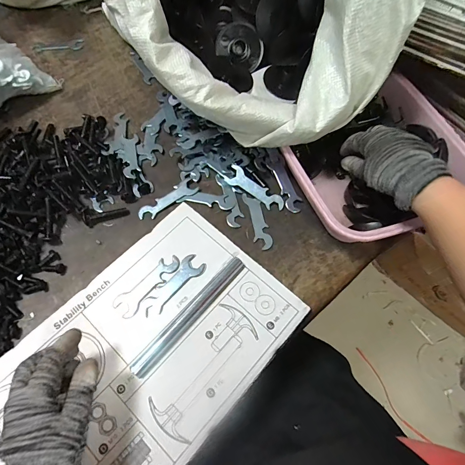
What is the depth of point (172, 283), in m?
0.395
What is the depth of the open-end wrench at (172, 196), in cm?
46.1
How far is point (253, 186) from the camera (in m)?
0.463
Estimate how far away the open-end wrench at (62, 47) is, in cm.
60.3
